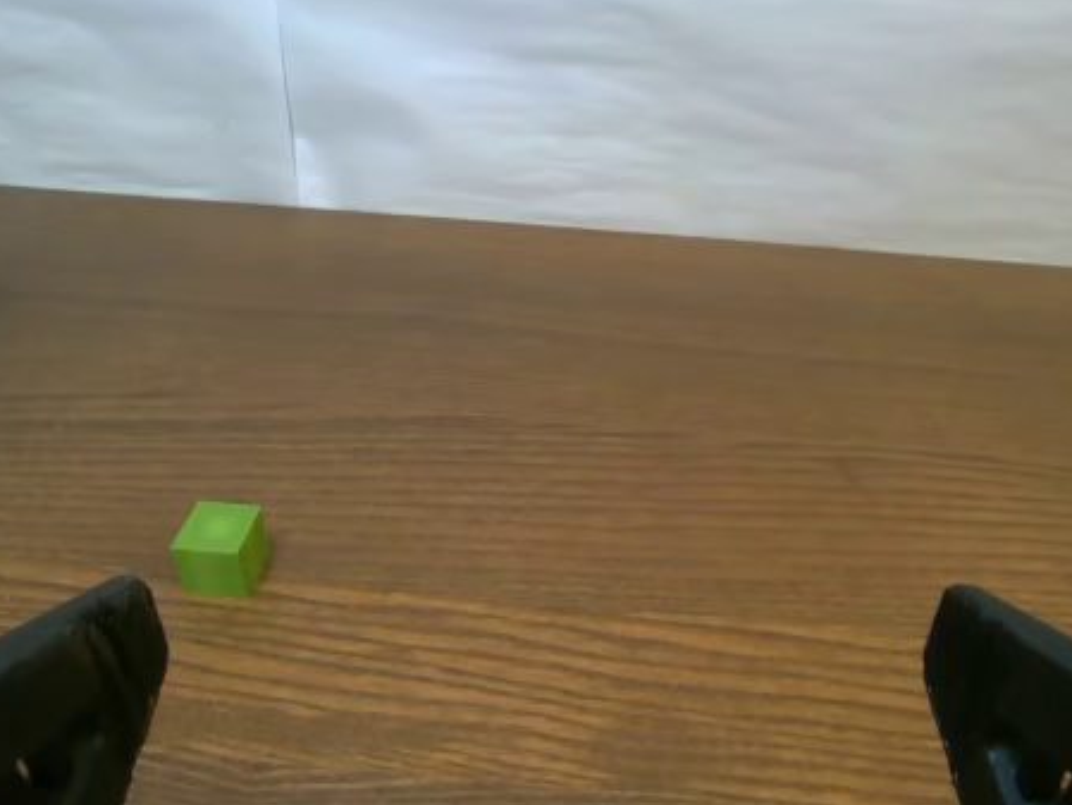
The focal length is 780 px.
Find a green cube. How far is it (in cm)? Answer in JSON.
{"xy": [223, 541], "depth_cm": 30.4}
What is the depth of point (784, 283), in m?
0.571
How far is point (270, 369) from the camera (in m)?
0.447
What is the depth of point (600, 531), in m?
0.351
